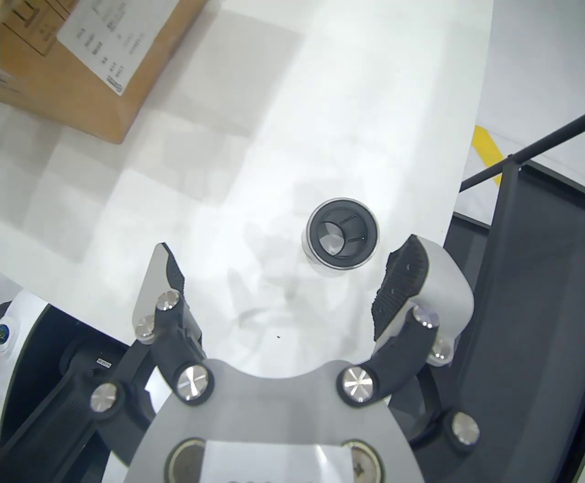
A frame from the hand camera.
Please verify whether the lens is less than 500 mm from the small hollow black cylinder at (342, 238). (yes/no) yes
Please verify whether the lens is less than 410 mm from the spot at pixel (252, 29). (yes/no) yes
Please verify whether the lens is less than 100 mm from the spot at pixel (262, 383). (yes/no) yes
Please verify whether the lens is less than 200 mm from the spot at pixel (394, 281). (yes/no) yes
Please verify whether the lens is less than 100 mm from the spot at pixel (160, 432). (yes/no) yes
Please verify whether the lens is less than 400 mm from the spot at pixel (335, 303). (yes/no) yes
